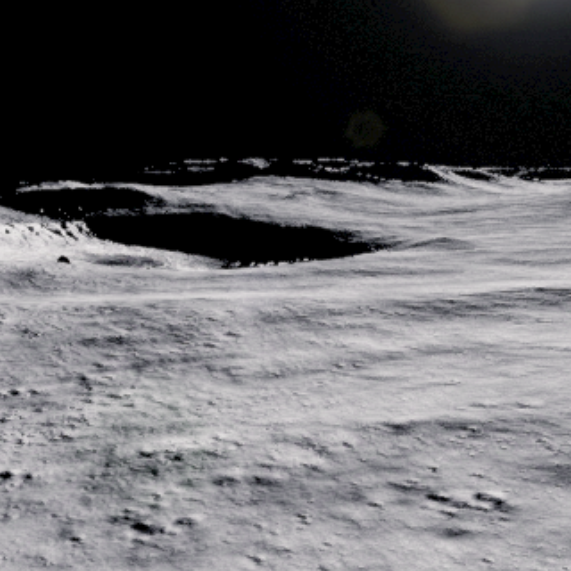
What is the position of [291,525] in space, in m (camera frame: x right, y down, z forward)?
(0.22, 5.70, 14.93)

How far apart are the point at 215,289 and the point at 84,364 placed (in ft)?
135

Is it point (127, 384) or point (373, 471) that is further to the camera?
point (127, 384)

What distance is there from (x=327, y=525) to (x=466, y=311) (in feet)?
113

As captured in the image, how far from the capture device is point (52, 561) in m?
14.9

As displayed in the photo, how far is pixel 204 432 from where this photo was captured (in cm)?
2339

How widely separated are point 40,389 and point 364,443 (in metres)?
19.5

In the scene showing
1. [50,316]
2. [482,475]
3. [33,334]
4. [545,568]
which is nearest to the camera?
[545,568]

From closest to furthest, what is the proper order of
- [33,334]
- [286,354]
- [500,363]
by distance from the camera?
[500,363]
[286,354]
[33,334]

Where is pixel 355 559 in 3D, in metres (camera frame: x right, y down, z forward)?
(1.55, 5.67, 13.02)

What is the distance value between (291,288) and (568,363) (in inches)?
1971

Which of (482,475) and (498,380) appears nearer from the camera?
(482,475)

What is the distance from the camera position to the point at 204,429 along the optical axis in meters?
23.8

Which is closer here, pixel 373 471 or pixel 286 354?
pixel 373 471

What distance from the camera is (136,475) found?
65.0ft

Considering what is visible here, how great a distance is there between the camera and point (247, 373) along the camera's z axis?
32437mm

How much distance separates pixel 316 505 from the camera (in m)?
15.8

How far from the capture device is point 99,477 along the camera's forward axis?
20129 millimetres

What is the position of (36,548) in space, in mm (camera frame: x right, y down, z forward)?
(-6084, 6353, 15698)

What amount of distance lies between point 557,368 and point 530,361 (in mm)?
2294

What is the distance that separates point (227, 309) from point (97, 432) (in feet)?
86.5

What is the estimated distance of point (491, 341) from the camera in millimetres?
35890

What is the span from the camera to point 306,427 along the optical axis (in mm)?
22469
